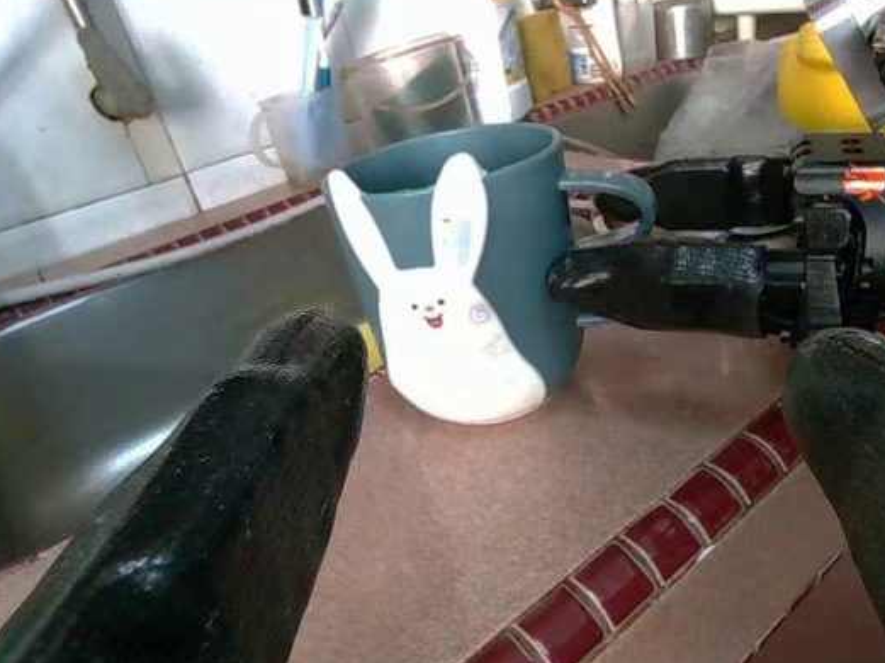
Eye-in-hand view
**Suppose the mug is rotated so it points at the cup. Does it then point right or left in the camera's view?**
left

**To swap the places of the mug and the cup, which way in the image must the cup move, right or left?**
right

**Moving sideways, through which edge could the yellow bowl @ (817, 102) leave the frame after the shorter trip: left or right?**
right

**Drag the yellow bowl @ (817, 102) horizontally toward the nearest side edge of the frame. Which of its sides is at the front, right or left?**
right

